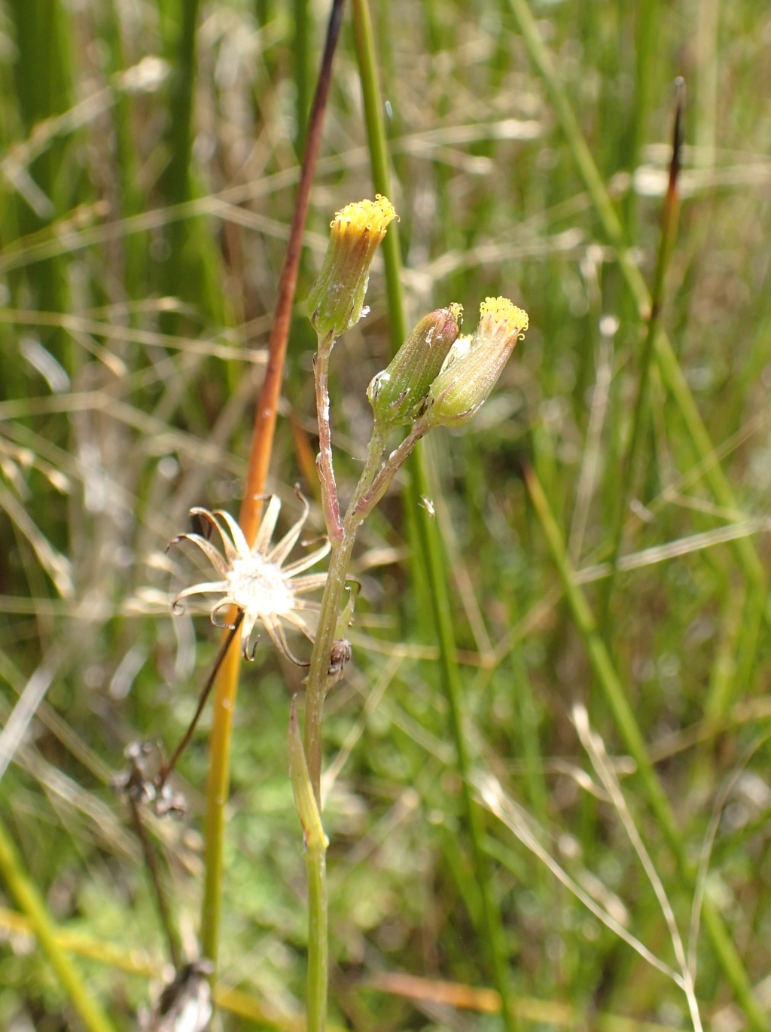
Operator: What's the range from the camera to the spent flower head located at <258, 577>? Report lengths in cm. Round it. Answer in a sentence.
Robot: I'd say 10 cm.
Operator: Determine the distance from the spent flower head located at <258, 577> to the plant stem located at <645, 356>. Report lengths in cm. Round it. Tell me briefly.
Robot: About 5 cm.
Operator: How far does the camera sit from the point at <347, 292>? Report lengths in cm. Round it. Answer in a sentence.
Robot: I'd estimate 10 cm.
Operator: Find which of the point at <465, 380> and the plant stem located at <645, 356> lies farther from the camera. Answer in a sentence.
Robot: My answer is the plant stem located at <645, 356>.
